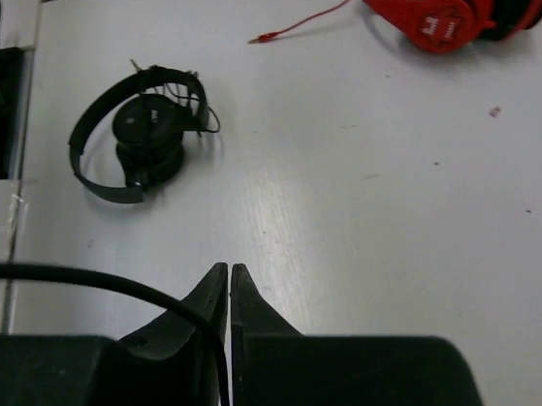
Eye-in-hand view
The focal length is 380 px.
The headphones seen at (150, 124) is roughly 16 centimetres across.
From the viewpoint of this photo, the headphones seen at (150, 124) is 36 centimetres away.
